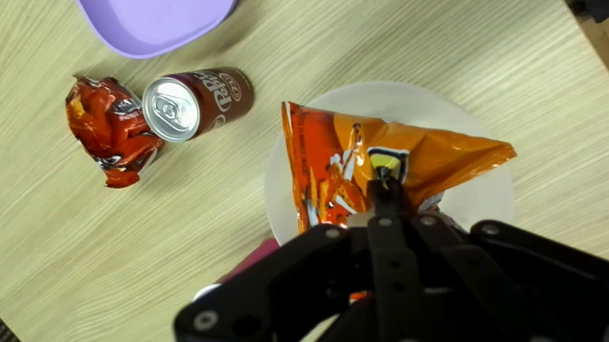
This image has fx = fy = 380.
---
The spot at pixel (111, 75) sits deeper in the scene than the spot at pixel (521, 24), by 137mm.
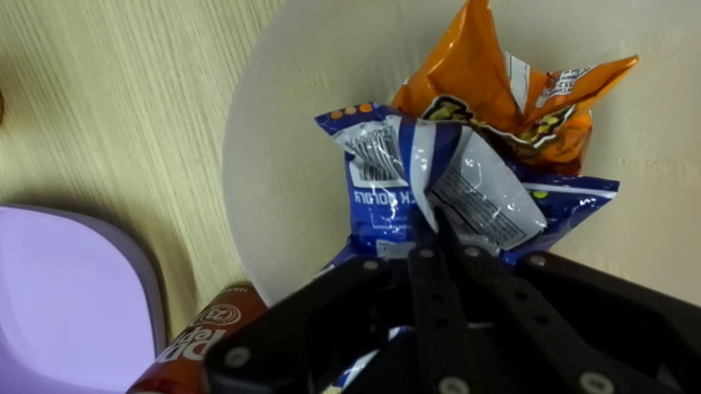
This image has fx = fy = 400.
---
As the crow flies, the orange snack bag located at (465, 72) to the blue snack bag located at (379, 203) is 70mm.
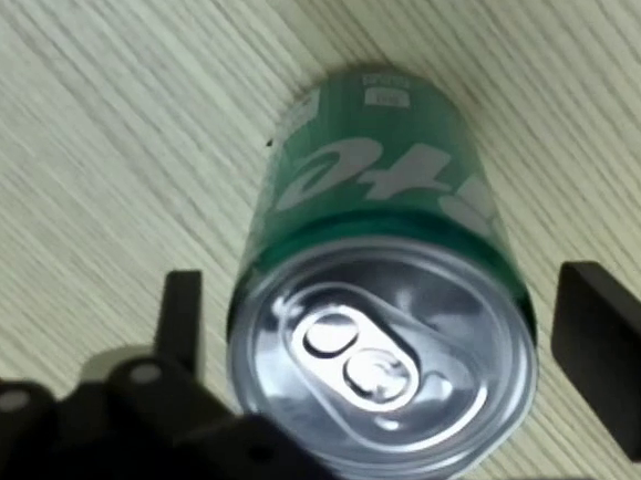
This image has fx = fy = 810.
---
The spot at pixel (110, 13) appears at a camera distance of 220mm.
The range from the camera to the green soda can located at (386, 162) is 159mm.
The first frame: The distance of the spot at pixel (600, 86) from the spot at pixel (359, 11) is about 213mm.
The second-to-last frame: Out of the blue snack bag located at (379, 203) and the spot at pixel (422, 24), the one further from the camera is the spot at pixel (422, 24).
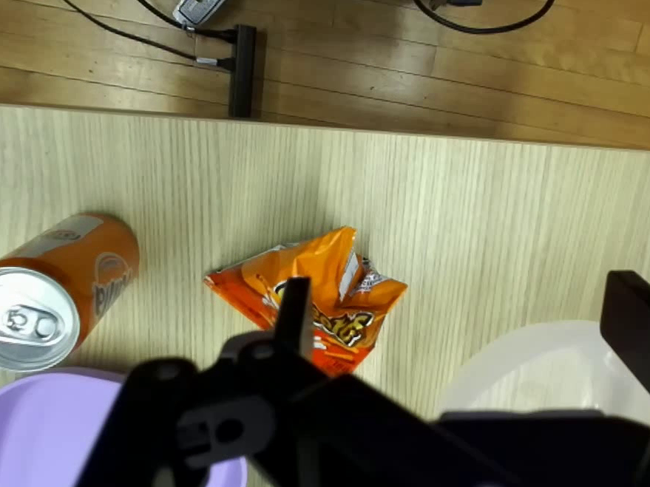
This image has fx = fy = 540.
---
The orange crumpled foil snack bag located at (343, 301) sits 342mm from the camera.
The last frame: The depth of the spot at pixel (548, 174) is 365mm.
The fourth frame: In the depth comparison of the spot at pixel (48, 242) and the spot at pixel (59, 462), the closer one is the spot at pixel (48, 242).
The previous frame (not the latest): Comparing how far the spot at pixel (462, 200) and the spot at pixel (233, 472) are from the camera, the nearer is the spot at pixel (233, 472).
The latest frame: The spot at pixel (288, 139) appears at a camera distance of 350mm.
